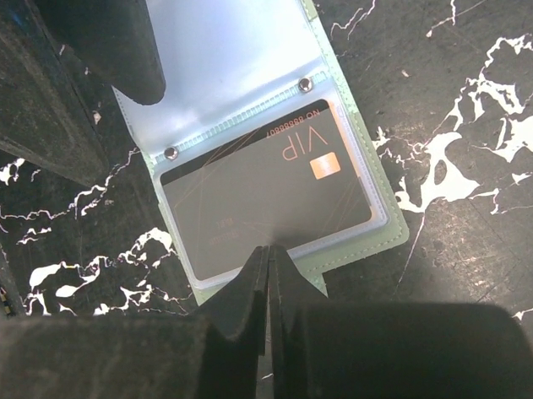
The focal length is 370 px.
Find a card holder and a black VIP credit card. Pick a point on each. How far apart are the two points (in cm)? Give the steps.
Card holder: pixel (251, 138), depth ~ 16.1 cm
Black VIP credit card: pixel (266, 191), depth ~ 16.0 cm
Offset in the image plane ~ 2.4 cm
Depth offset = 16.1 - 16.0 = 0.1 cm
Distance = sqrt(offset in the image plane**2 + depth offset**2) = sqrt(2.4**2 + 0.1**2) = 2.4 cm
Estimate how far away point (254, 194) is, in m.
0.162
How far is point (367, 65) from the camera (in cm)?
15.4
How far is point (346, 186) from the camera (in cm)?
15.0
